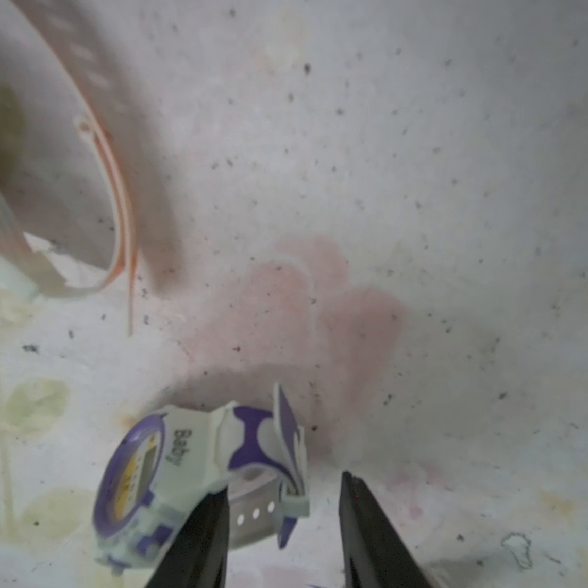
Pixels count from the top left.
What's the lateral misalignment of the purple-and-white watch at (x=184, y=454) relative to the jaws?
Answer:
left: 2.3 cm
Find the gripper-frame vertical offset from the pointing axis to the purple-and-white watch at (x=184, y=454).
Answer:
up: 2.2 cm
